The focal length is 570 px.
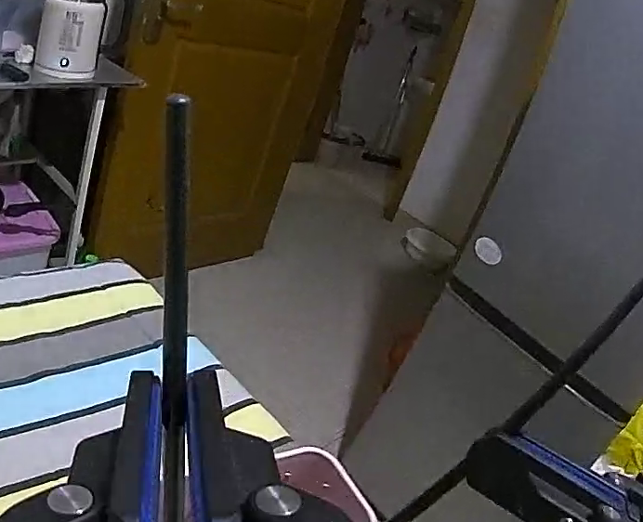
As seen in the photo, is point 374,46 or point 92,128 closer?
point 92,128

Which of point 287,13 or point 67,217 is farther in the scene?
point 287,13

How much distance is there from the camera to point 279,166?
2120 mm

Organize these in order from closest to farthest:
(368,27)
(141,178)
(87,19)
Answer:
(87,19)
(141,178)
(368,27)

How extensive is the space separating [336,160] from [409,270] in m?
1.222

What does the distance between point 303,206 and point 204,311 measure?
1.203m

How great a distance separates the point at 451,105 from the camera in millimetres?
2938

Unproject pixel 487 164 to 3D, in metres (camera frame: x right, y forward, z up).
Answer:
(0.884, 2.876, 0.482)

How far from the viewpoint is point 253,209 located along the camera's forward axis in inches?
84.08

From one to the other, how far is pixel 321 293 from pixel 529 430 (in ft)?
4.099

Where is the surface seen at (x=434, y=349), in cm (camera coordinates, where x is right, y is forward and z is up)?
(25.2, 122.5, -19.1)

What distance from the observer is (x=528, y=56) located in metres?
2.594

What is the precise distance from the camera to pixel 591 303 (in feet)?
3.257

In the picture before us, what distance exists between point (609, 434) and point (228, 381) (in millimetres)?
829

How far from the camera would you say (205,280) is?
78.90 inches

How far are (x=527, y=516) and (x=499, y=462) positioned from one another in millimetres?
19

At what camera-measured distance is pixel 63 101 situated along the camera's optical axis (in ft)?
4.827

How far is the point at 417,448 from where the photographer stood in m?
1.276

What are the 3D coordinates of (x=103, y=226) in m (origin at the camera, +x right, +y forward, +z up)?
(-0.633, 1.577, 0.101)

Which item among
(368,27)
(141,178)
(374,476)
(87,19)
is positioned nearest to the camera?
(87,19)

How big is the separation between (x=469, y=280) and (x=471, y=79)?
2.000 metres

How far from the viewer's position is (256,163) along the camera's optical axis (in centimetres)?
200.4

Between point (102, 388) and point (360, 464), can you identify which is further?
point (360, 464)
